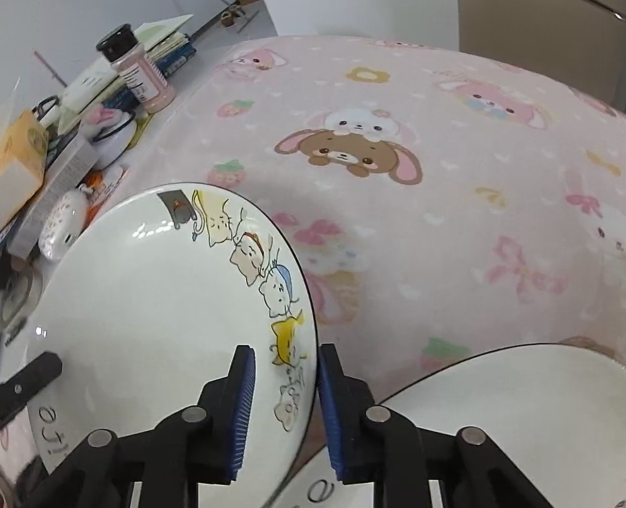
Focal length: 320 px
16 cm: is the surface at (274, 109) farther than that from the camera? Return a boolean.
true
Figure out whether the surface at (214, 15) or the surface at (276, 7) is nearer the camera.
the surface at (276, 7)
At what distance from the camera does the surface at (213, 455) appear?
6.2 cm
